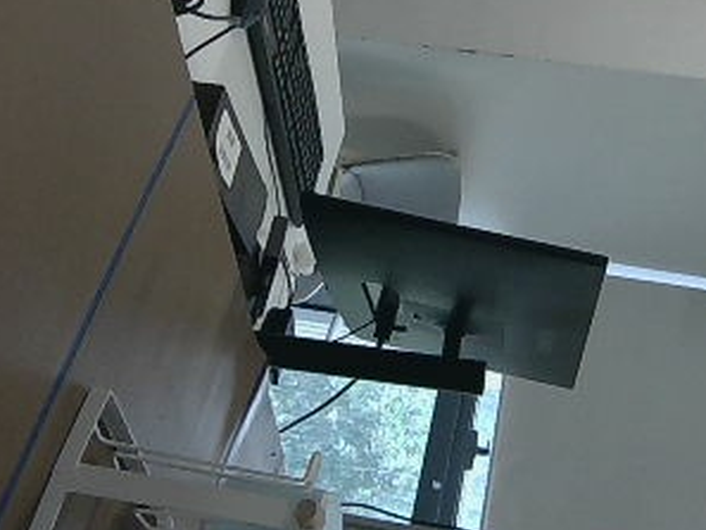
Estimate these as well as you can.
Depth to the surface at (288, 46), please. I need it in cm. 142.6 cm or so.
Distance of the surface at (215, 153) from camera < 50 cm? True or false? False
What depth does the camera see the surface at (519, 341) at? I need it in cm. That's 133.9 cm.
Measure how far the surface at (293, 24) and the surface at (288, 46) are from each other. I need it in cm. That's roughly 2.8 cm.
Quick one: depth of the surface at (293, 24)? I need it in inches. I'd estimate 55.9 in.
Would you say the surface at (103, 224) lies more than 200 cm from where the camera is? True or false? False
